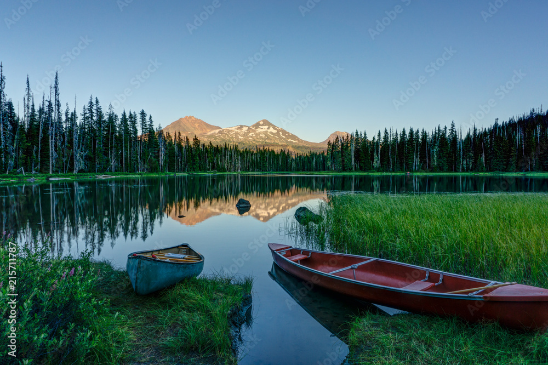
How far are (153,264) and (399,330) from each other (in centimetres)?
585

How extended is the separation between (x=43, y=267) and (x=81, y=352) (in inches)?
86.1

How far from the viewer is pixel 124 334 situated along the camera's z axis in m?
5.21

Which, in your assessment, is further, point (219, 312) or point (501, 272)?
point (501, 272)

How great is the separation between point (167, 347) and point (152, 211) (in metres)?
20.1

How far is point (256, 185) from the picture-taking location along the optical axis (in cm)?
5803

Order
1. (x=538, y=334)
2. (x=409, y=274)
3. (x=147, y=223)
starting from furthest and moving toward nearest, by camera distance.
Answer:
1. (x=147, y=223)
2. (x=409, y=274)
3. (x=538, y=334)

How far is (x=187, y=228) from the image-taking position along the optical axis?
1788cm

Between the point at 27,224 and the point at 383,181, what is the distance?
5886 centimetres

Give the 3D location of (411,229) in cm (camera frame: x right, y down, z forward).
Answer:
(564, 192, 1136)

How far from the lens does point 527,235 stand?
32.2ft

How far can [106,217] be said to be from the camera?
1972cm

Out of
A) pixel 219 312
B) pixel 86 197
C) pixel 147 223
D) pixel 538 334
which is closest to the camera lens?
pixel 538 334

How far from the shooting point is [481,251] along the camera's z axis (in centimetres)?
913

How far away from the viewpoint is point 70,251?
462 inches

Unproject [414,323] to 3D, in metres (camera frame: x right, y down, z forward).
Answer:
(3.10, 3.10, 6.12)

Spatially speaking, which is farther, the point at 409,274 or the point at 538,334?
the point at 409,274

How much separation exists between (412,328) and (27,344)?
664cm

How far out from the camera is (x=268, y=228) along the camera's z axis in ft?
59.2

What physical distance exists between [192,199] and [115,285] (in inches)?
975

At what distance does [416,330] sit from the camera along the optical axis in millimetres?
5852

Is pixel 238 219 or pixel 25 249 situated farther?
pixel 238 219

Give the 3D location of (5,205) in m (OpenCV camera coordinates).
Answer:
(-20.88, 1.81, 21.62)
